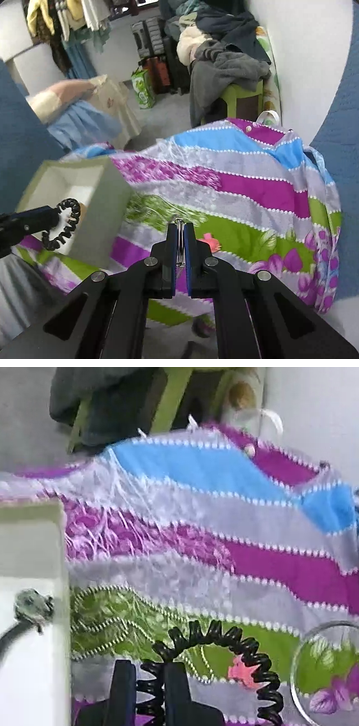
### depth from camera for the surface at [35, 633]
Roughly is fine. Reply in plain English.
The surface at [35, 633] is at a depth of 12 inches.

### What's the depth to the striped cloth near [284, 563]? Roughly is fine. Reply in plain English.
Judging by eye, the striped cloth near [284, 563] is 18 inches from the camera.

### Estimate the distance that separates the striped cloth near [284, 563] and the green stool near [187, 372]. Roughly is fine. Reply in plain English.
The distance from the striped cloth near [284, 563] to the green stool near [187, 372] is 18 inches.

